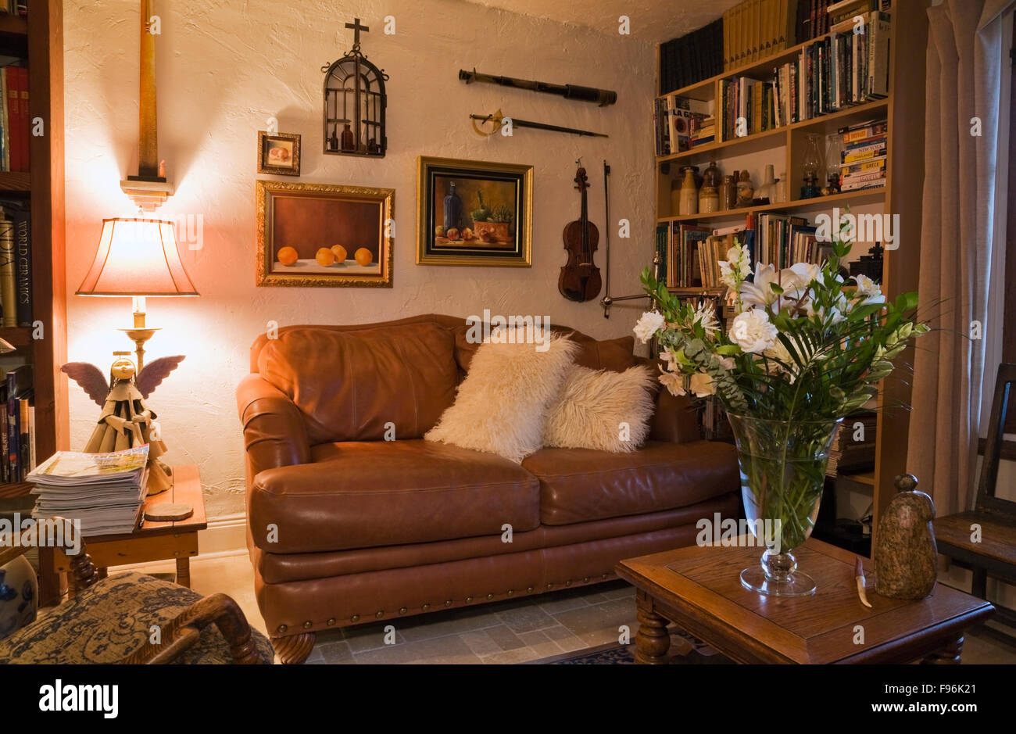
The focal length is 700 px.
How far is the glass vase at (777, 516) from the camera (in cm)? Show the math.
Edges: (783, 421), (773, 596)
True span ≈ 38.1 cm
Span in the image = √((783 − 773)² + (596 − 421)²) = 175 px
Depth = focal length × true span ÷ span in the image = 700 × 38.1 ÷ 175 = 152.4 cm
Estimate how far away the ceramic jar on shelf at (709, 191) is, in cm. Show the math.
Edges: (710, 162), (709, 213)
True span ≈ 27.2 cm
Span in the image = √((710 − 709)² + (213 − 162)²) = 51 px
Depth = focal length × true span ÷ span in the image = 700 × 27.2 ÷ 51 = 373.3 cm
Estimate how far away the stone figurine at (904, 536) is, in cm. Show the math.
Edges: (906, 473), (906, 600)
True span ≈ 27.1 cm
Span in the image = 600 − 473 = 127 px
Depth = focal length × true span ÷ span in the image = 700 × 27.1 ÷ 127 = 149.4 cm
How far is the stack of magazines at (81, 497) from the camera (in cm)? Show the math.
Edges: (27, 477), (146, 477)
True span ≈ 32.7 cm
Span in the image = 146 − 27 = 119 px
Depth = focal length × true span ÷ span in the image = 700 × 32.7 ÷ 119 = 192.4 cm
